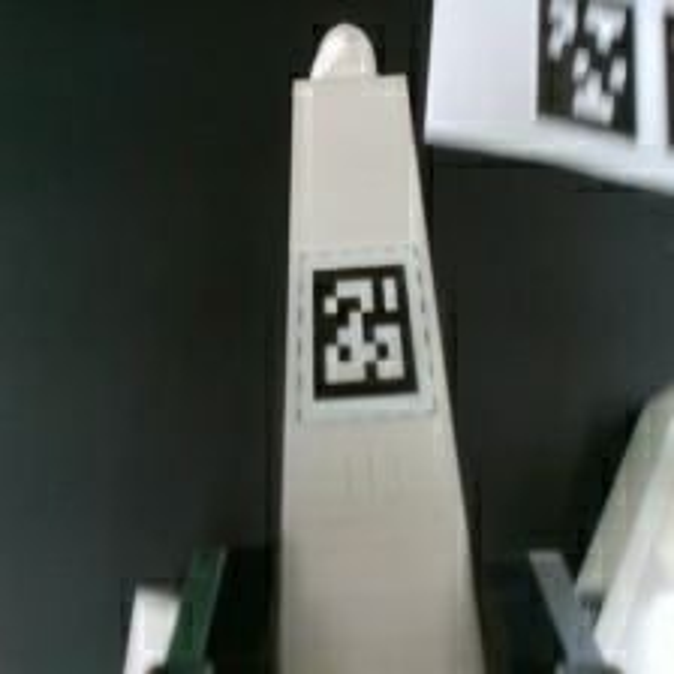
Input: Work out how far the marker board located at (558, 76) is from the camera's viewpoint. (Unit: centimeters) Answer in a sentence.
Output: The marker board located at (558, 76) is at a depth of 23.4cm.
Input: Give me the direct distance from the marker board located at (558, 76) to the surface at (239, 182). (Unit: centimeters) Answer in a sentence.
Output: The marker board located at (558, 76) and the surface at (239, 182) sit about 15.9cm from each other.
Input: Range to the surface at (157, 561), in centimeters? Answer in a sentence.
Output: Relative to the camera, the surface at (157, 561) sits at a depth of 20.0cm.
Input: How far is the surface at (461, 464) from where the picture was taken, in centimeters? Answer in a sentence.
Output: The range from the camera to the surface at (461, 464) is 20.3cm.
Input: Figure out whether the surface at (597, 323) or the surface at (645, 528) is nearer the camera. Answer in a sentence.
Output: In the comparison between the surface at (645, 528) and the surface at (597, 323), the closer to the camera is the surface at (645, 528).
